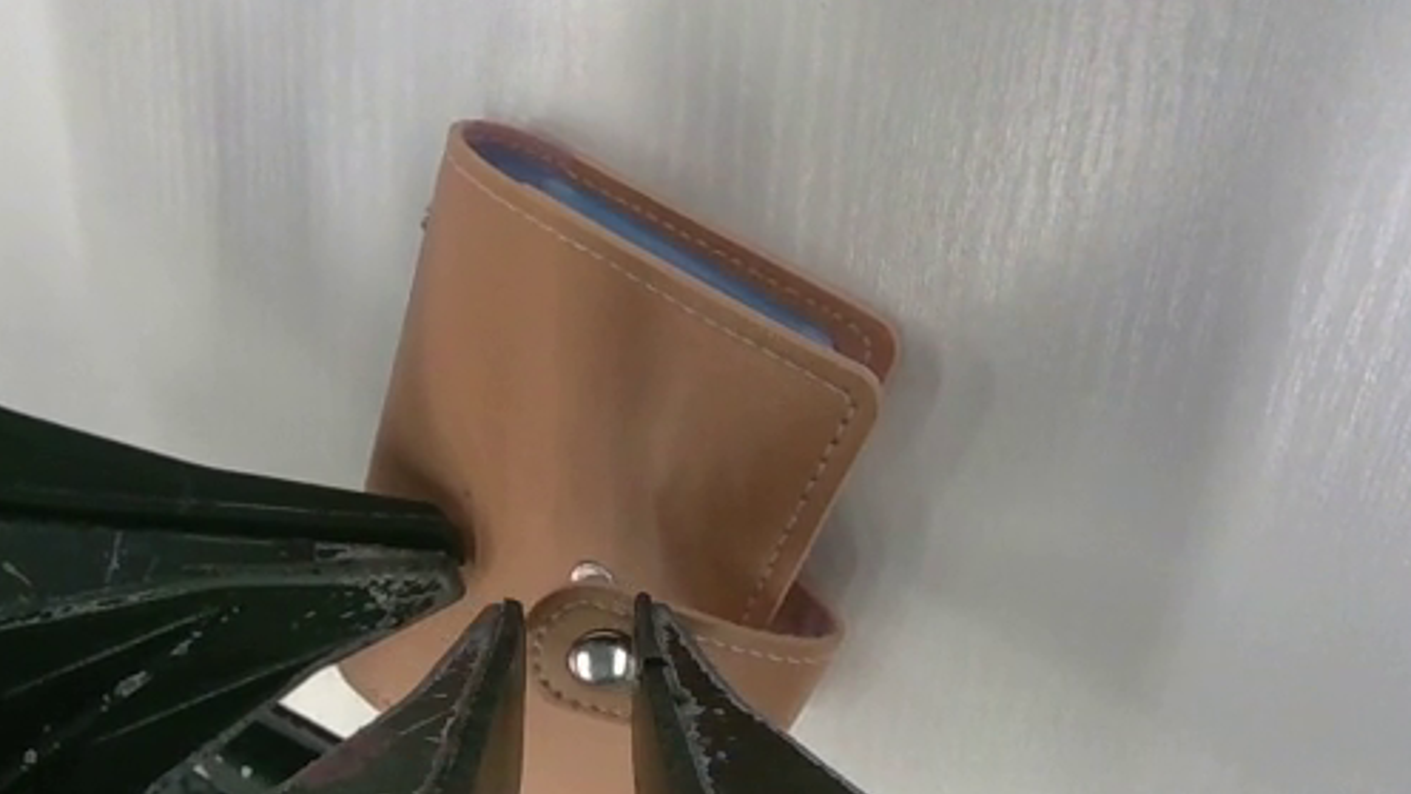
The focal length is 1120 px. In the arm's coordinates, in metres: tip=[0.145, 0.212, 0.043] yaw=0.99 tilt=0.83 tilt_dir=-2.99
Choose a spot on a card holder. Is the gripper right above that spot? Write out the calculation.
Card holder: pixel (635, 405)
Where the gripper would land: (644, 586)
Error right in the image ~ -0.001 m
Error up in the image ~ 0.028 m
Image right, in the arm's axes = (cos(yaw), sin(yaw)) = (cos(0.99), sin(0.99)) = (0.549, 0.836)
Image up, in the arm's axes = (-sin(yaw), cos(yaw)) = (-0.836, 0.549)
Move = error right * image right + error up * image up = -0.001 * (0.549, 0.836) + 0.028 * (-0.836, 0.549) = (-0.024, 0.015) m
Target = tip + move = (0.145, 0.212) + (-0.024, 0.015) = (0.121, 0.227) m
Length of the move = sqrt((-0.024)**2 + 0.015**2) = 0.028 m
Lined up (within 0.02 m)? 0.028 >= 0.02, so no
